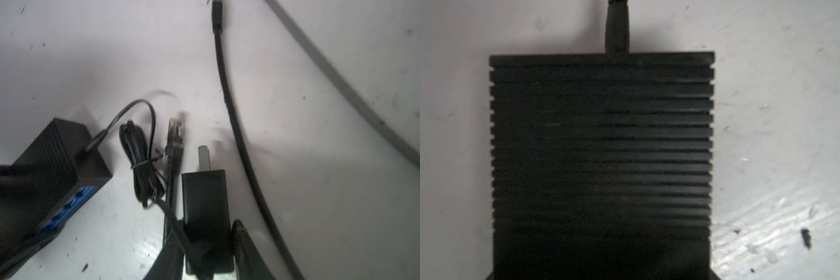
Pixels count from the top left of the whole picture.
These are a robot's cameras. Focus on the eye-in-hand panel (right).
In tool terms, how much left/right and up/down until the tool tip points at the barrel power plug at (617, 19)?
right by 7 mm, up by 82 mm
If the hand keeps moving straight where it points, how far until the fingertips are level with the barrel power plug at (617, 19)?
25 mm
